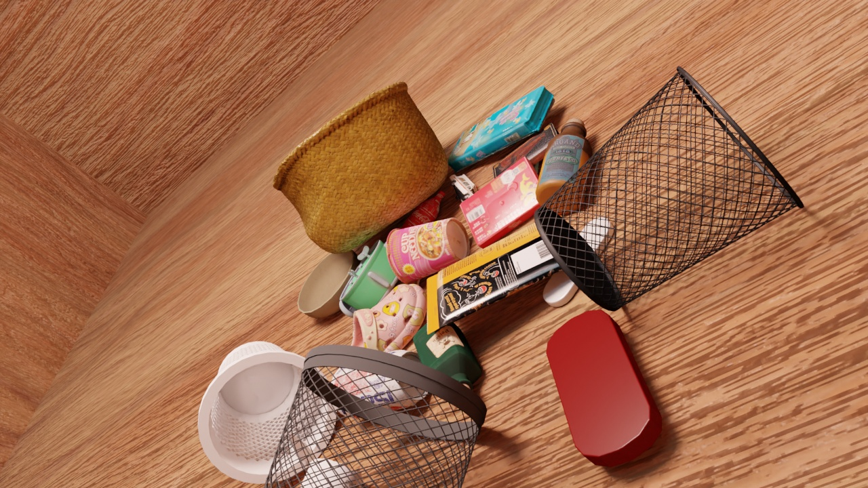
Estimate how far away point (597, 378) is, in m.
0.62
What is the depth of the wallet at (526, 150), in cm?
101.0
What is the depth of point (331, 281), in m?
1.17
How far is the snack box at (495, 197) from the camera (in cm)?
96.8
